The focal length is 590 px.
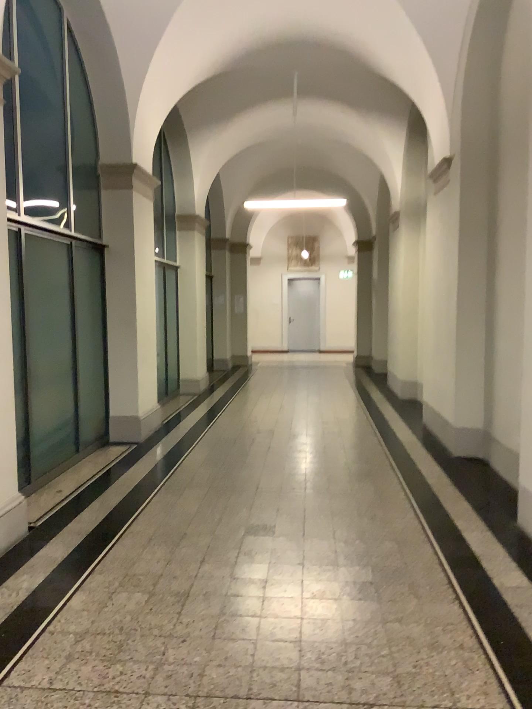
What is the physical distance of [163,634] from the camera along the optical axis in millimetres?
2725

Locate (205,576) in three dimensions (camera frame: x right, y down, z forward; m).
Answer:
(-0.33, 1.28, 3.29)

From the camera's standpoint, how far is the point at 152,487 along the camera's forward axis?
4.87m

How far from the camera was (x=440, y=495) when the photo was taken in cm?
448

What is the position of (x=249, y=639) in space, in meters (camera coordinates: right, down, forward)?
(-0.07, 1.33, 2.68)

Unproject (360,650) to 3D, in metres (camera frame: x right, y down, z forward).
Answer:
(0.42, 1.34, 2.59)

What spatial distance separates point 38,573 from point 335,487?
238 centimetres

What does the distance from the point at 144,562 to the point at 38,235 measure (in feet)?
9.41

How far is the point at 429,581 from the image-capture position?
3188 mm

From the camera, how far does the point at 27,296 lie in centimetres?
468

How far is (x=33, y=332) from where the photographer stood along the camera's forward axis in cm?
476

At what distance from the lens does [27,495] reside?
4168 millimetres

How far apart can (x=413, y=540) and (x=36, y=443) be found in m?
3.01

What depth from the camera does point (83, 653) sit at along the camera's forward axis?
2576mm

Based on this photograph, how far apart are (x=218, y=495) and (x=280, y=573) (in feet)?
4.65

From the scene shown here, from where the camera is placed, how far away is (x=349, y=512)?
13.9ft

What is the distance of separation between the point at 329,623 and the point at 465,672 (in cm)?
64
